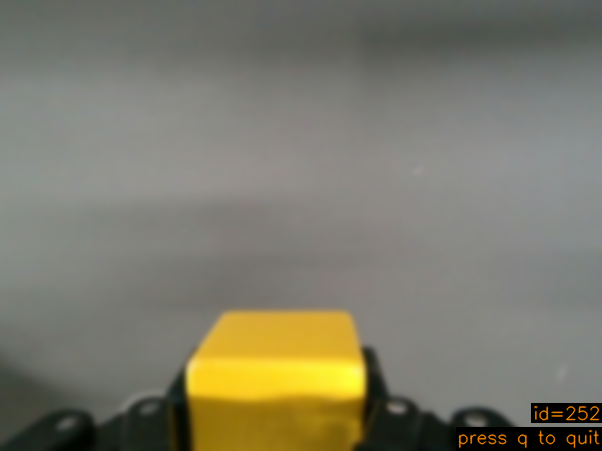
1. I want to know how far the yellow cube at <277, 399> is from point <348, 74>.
about 32.8 centimetres
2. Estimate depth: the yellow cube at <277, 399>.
about 11.2 centimetres
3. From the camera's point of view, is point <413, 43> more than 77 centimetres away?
no
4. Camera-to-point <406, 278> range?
about 42.1 centimetres
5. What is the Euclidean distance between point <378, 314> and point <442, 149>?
about 17.4 centimetres
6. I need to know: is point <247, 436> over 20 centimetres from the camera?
no
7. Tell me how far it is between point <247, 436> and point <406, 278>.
about 33.0 centimetres
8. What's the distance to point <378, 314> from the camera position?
about 43.5 centimetres
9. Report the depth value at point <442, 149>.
about 38.6 centimetres
